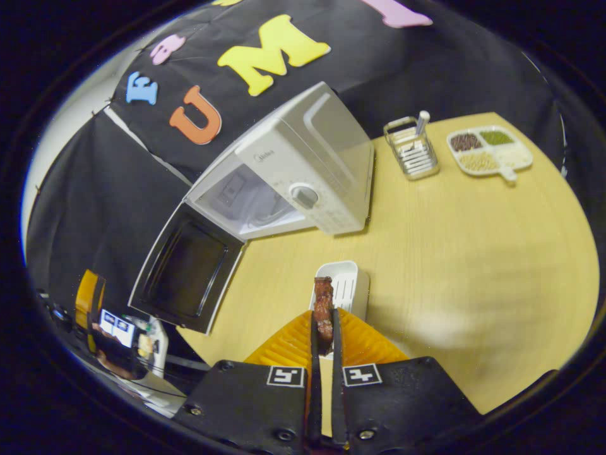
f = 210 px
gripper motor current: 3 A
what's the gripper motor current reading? 3 A
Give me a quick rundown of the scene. A gripper is holding a dark reddish-brown item over a light wood-look table, near a white slotted container. A white microwave stands on the table with its door open, and further right are a small wire basket and a divided dish of what look like beans and grains. Behind it all is a black cloth with colourful letters on it.
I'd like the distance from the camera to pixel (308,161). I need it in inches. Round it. 10
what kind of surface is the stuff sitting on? light wood-look tabletop
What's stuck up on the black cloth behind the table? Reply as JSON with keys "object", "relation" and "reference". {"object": "colourful letters", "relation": "on", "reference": "black cloth"}
